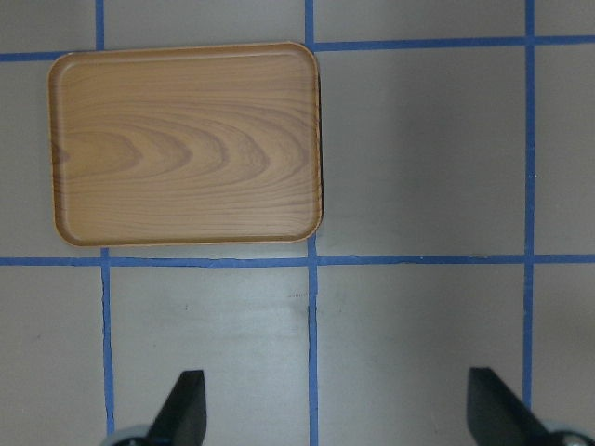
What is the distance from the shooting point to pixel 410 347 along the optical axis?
0.492 m

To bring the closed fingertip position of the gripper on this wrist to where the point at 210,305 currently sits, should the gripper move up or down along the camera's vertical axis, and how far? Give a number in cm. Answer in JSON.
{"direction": "down", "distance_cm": 3.8}

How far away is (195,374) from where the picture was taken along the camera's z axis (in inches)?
5.61

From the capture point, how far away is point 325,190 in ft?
1.605

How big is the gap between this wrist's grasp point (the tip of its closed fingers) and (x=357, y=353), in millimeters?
352

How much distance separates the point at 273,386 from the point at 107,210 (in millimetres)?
283

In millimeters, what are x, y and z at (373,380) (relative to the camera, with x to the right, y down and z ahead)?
(83, 183, 496)

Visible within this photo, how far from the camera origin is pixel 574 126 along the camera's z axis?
1.553ft

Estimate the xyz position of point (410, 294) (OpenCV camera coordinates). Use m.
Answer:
(0.124, 0.082, 0.490)

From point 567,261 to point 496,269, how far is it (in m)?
0.078

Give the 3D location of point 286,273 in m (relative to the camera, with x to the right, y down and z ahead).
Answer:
(-0.017, 0.059, 0.495)

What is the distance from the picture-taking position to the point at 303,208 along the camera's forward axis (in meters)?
0.488

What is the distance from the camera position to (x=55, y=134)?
0.496 metres

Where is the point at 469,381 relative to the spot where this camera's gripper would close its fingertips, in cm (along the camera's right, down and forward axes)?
(4.5, -0.5, -1.6)

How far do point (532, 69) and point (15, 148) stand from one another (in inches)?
23.54

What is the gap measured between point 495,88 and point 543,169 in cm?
10.5

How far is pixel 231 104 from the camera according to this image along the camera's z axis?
1.600 ft

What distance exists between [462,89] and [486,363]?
12.23 inches

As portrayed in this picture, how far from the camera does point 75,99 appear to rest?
49.6 cm

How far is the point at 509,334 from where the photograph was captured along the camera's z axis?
1.596 ft

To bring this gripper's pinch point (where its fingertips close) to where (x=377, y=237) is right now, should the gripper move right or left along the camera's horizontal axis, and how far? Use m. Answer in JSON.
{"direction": "right", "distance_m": 0.075}

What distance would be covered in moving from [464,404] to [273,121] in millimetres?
390

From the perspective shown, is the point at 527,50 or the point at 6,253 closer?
the point at 527,50
